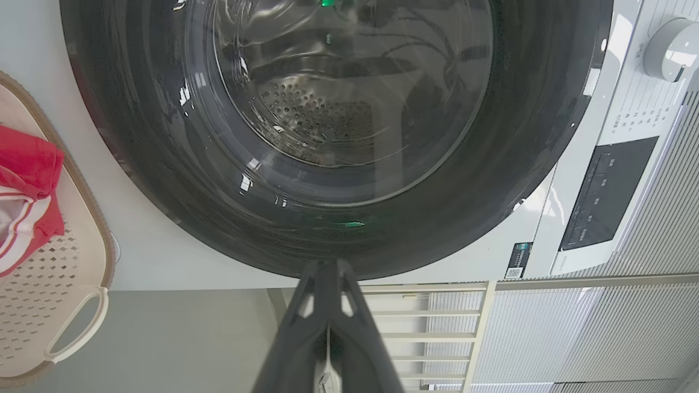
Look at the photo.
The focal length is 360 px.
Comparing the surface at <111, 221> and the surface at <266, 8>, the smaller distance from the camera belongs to the surface at <266, 8>.
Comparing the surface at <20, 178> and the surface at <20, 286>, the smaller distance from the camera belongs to the surface at <20, 178>.
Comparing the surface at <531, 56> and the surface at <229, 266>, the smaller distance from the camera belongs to the surface at <531, 56>.
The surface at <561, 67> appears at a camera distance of 13.8 in.
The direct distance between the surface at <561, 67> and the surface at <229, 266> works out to 18.1 in.
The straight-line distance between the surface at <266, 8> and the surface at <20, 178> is 13.1 in.
